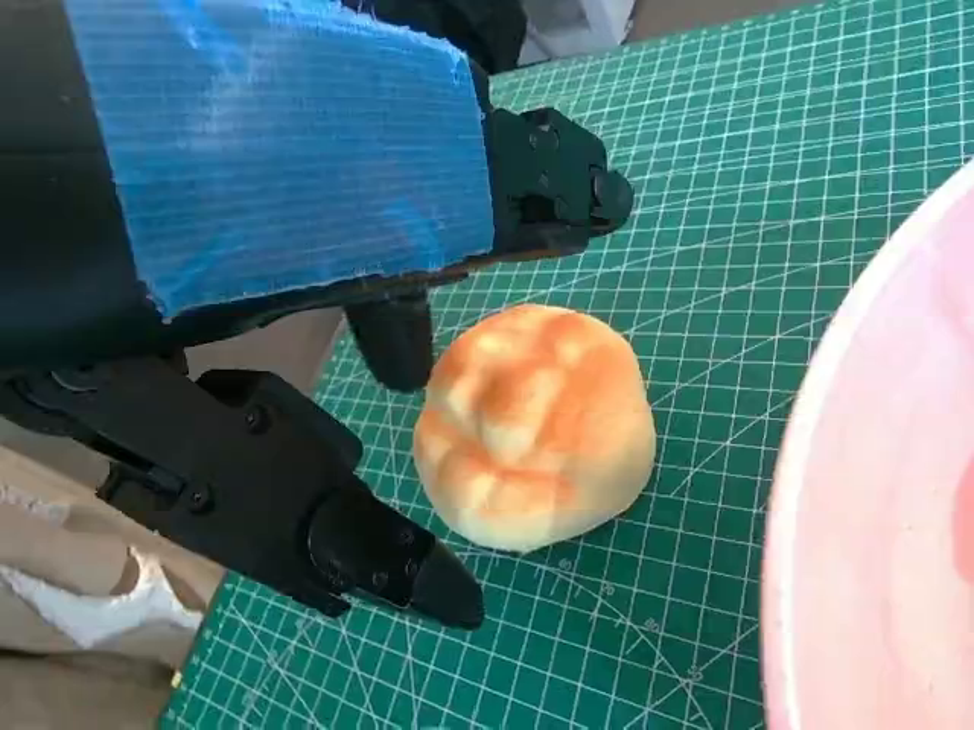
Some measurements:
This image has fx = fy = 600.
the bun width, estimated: 7.4cm.
